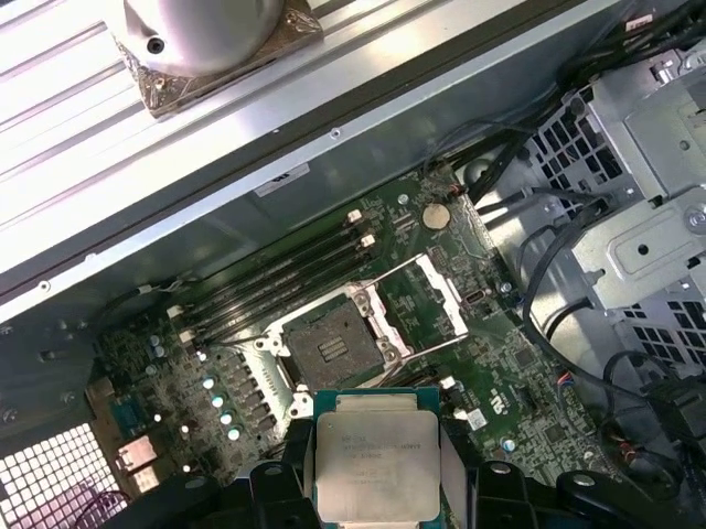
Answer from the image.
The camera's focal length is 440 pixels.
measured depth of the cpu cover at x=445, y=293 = 28cm
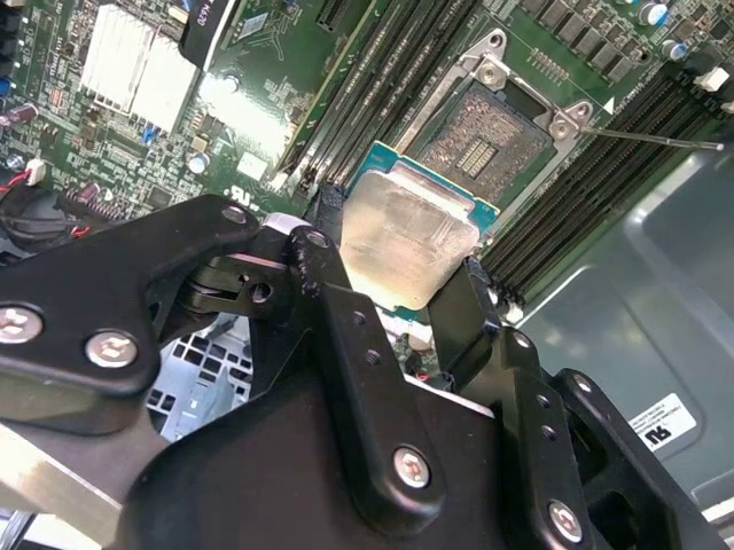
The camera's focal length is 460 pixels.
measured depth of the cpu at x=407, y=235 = 14cm
